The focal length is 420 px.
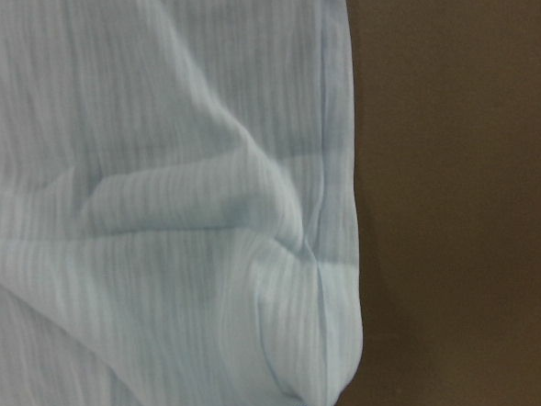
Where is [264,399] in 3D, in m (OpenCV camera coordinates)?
(-0.003, 0.077, 0.167)

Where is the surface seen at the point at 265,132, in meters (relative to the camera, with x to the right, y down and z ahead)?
(-0.002, -0.030, 0.178)

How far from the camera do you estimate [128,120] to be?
0.604 ft

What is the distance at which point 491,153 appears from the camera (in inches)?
6.83

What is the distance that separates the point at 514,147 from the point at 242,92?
115 mm

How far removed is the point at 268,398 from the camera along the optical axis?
0.541 feet

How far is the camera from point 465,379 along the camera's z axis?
0.580ft

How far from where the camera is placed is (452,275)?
0.176 m

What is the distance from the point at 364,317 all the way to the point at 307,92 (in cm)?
9.8

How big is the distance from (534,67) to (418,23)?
5.0 centimetres

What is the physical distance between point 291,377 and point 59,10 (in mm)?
180

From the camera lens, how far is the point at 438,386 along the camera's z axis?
17.8 centimetres

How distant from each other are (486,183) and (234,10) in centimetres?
12.7

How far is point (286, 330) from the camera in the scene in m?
0.157

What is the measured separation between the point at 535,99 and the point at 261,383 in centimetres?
15.9

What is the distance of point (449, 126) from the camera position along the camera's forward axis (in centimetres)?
17.4

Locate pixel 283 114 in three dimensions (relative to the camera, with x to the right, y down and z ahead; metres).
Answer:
(0.005, -0.037, 0.178)

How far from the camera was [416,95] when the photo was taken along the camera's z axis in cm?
17.5
